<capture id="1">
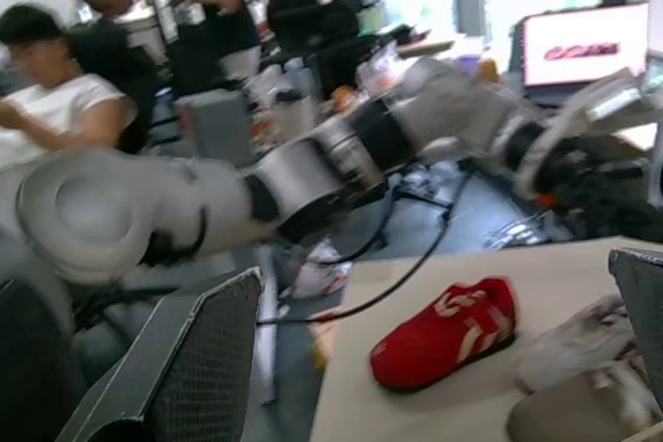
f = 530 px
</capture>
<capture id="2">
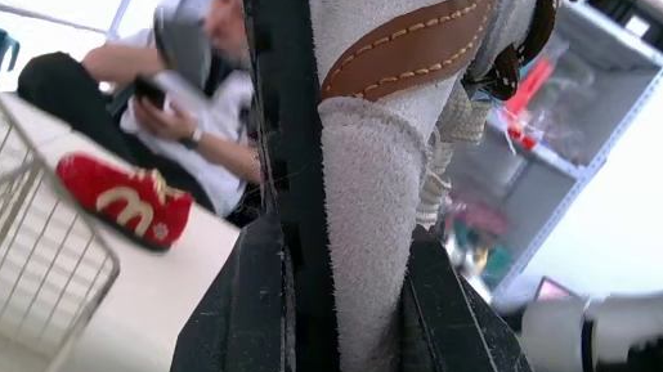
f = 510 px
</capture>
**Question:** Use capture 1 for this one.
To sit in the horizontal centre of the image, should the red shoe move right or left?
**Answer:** Left.

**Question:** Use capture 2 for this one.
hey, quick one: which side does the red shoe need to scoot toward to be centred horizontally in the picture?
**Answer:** Right.

